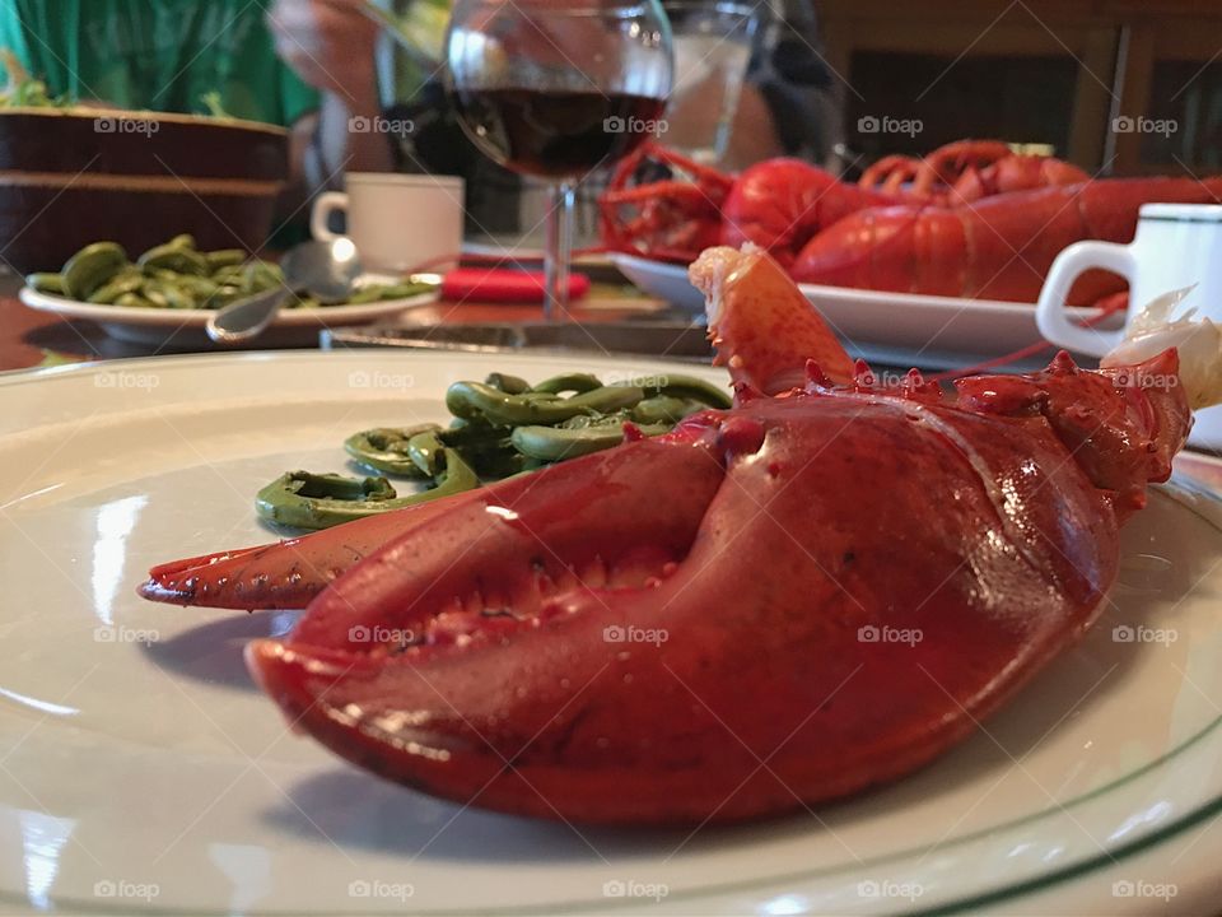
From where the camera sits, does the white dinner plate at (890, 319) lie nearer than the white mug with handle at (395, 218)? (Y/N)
Y

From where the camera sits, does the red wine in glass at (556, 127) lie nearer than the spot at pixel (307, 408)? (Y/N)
N

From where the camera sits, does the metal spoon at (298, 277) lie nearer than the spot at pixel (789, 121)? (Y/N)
Y

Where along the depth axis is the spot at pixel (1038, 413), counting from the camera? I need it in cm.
Roughly 38.8 centimetres from the viewpoint.

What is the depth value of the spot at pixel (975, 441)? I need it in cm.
36.8 centimetres, roughly.

